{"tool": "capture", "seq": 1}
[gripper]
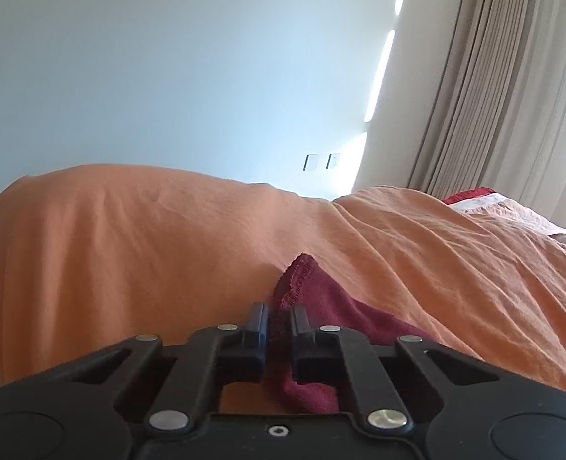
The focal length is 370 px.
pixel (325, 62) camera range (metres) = 1.65
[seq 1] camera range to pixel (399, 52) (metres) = 1.97
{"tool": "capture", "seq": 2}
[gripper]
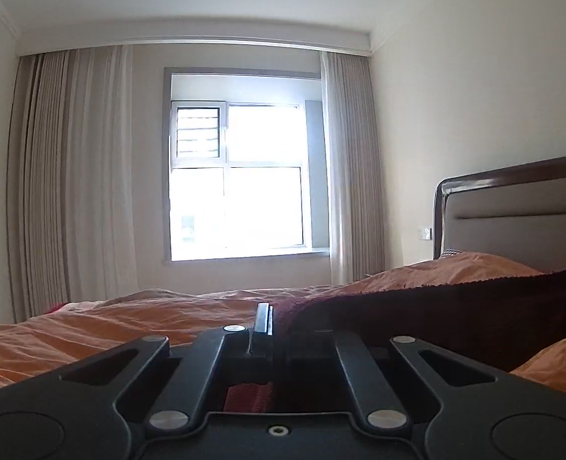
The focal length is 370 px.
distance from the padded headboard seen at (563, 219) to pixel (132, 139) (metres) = 3.02
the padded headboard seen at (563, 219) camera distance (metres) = 1.28
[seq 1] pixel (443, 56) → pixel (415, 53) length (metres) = 0.41
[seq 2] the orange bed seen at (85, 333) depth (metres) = 0.74
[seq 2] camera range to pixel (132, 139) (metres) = 2.87
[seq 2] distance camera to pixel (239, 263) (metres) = 3.11
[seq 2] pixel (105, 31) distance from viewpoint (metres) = 2.56
